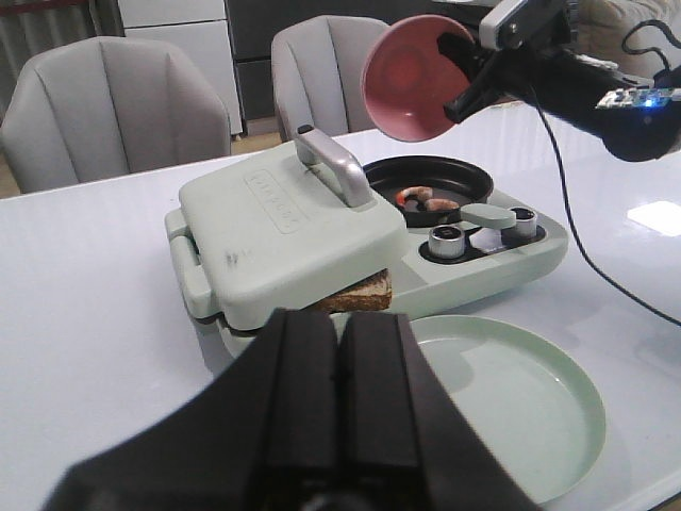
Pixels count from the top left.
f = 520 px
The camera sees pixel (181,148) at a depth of 1.296 meters.
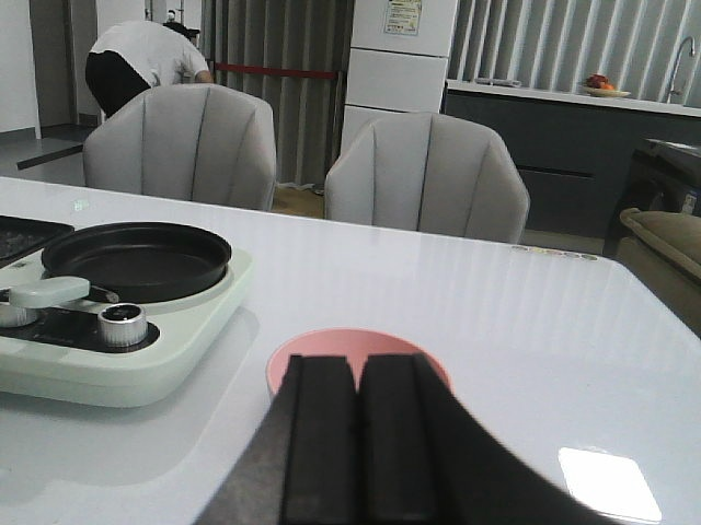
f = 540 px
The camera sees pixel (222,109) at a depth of 1.383 meters.
